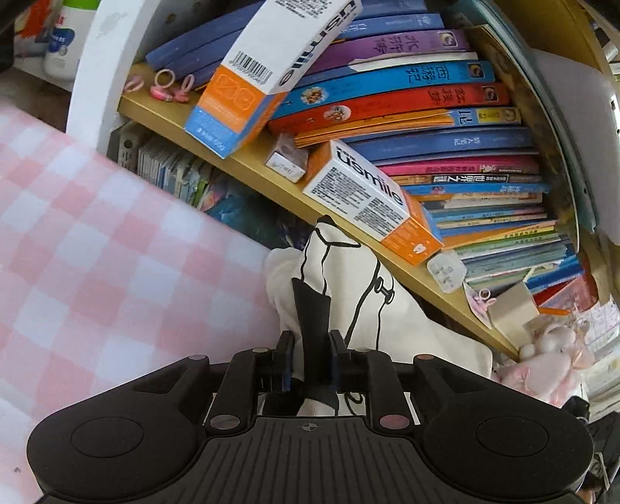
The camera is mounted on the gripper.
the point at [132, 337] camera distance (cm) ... 12.5
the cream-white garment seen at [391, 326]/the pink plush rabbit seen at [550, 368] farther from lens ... pink plush rabbit
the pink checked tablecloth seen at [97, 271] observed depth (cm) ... 12.9
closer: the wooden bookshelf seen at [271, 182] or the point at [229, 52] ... point at [229, 52]
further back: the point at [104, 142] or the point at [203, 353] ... point at [104, 142]
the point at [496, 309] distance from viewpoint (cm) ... 37.5
